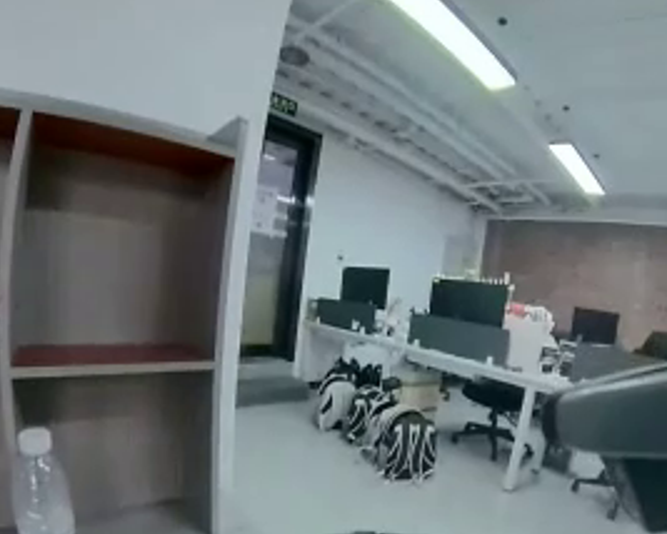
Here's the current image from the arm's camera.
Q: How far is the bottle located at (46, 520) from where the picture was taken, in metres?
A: It's 0.272 metres away.
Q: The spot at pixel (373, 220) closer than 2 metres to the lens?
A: no
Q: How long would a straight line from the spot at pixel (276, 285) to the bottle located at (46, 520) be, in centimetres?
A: They're about 345.0 centimetres apart.
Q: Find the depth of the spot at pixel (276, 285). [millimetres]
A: About 3711 millimetres from the camera.
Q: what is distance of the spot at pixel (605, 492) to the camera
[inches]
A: Roughly 71.8 inches.
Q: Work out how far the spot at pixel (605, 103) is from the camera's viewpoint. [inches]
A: Maybe 98.5 inches.
